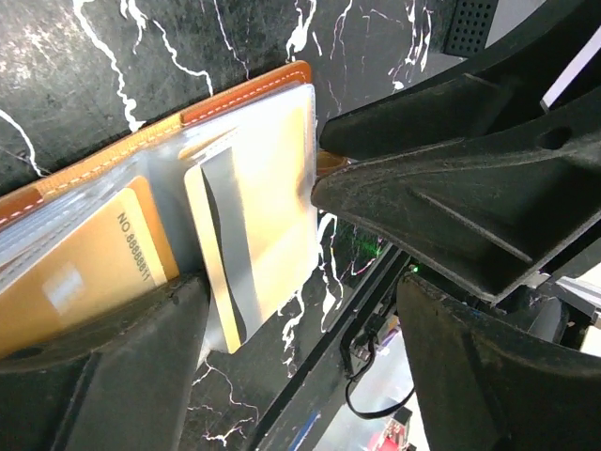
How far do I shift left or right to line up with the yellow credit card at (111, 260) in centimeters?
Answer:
4.7 to the left
